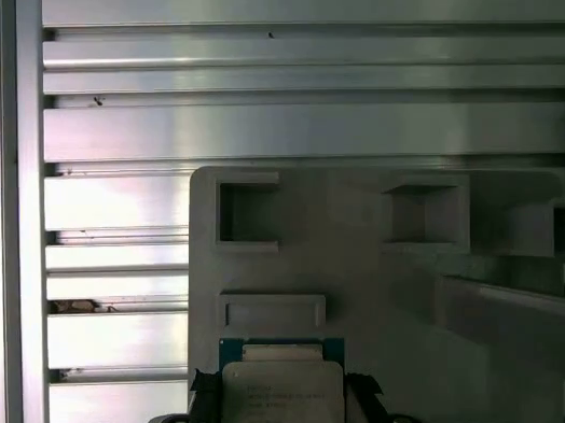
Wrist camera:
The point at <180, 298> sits 24.2 centimeters from the camera.
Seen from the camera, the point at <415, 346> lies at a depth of 24.6 centimeters.
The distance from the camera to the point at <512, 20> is 26.8 centimeters.
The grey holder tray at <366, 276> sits 24.5 centimeters from the camera.
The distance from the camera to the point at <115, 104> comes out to 24.8 centimeters.
